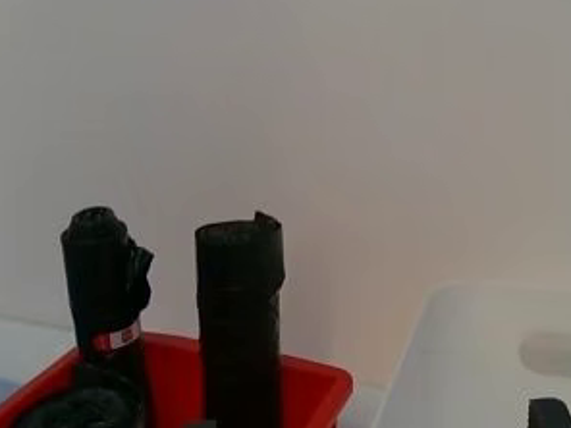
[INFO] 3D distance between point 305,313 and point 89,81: 234 mm
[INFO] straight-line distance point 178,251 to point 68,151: 115 mm
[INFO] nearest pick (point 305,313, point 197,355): point 197,355
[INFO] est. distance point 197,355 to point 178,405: 41 mm
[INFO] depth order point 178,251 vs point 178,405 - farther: point 178,251
